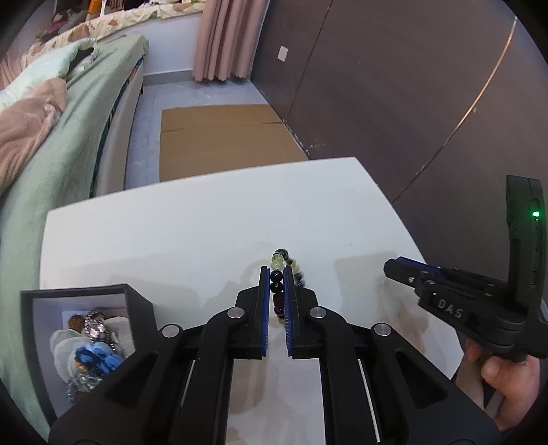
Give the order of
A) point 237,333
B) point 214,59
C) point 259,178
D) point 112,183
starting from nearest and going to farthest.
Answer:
point 237,333
point 259,178
point 112,183
point 214,59

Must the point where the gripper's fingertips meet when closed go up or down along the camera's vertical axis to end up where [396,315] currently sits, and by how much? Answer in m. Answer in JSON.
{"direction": "down", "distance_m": 0.070}

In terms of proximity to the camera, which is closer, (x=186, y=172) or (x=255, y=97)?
(x=186, y=172)

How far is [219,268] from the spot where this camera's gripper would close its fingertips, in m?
0.06

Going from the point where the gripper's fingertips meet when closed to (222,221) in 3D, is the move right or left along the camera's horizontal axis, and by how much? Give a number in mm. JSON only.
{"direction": "left", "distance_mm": 49}

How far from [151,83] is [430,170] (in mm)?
1743

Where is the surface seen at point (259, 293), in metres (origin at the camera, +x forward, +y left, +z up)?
(0.091, 0.007, -0.034)

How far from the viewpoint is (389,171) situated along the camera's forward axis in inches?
24.12

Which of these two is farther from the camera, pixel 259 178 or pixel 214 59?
pixel 214 59

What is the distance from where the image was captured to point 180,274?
0.16 metres

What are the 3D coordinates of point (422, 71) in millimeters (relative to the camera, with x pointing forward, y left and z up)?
(382, -437, 438)

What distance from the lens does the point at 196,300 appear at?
0.15 m

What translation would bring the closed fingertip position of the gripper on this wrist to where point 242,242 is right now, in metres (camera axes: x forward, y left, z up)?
(0.061, 0.028, 0.013)

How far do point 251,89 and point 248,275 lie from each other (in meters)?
1.55

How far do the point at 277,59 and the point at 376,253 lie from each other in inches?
51.44

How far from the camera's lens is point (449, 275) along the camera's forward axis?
0.14 m

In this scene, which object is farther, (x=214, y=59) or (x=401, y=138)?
(x=214, y=59)

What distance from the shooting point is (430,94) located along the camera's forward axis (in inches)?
15.53

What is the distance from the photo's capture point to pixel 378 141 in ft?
2.05

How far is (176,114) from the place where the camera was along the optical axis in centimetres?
98.7

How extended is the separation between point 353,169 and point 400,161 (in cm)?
41.1

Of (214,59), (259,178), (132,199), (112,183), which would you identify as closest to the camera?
(132,199)

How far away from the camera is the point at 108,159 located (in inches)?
16.53

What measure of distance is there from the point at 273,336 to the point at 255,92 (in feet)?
5.08

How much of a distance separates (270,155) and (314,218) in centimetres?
78.6

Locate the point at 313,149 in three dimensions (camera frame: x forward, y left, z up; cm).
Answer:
(96.2, -19.2, 33.5)

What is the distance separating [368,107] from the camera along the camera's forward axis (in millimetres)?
616
